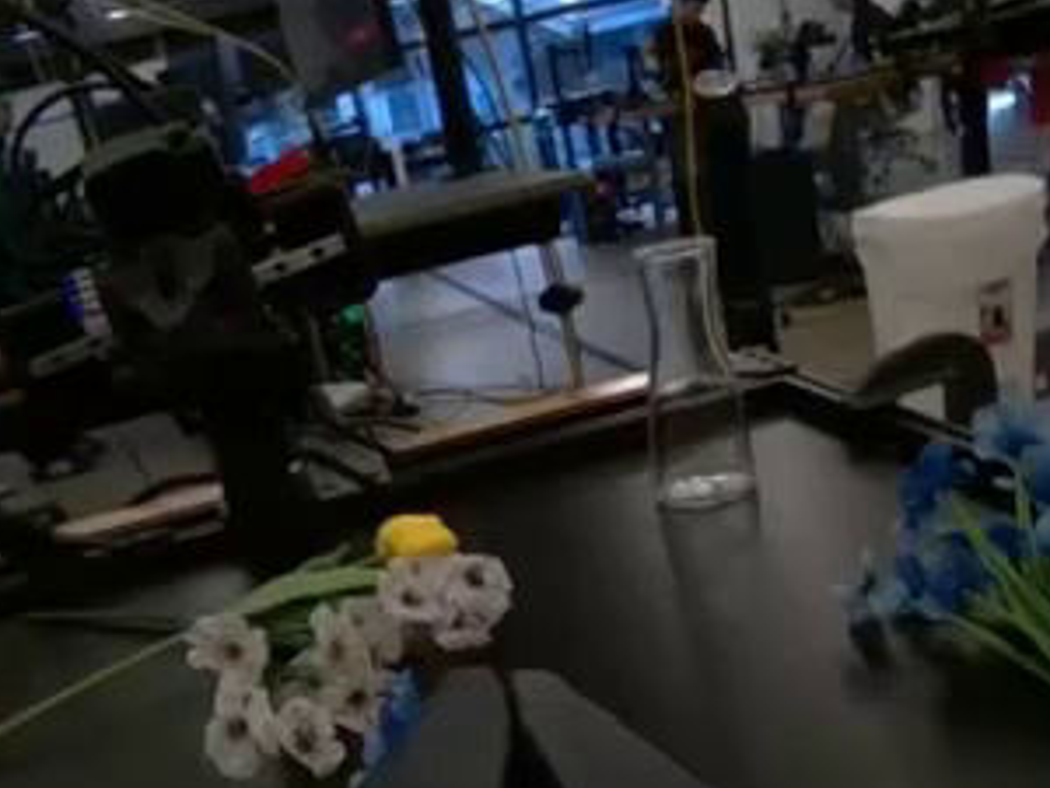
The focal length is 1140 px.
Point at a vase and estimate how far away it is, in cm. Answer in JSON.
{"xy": [698, 425], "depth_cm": 65.0}
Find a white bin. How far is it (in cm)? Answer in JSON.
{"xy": [946, 239], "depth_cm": 271.8}
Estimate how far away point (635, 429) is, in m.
0.780
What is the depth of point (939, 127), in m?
4.925
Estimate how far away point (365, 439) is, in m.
0.834
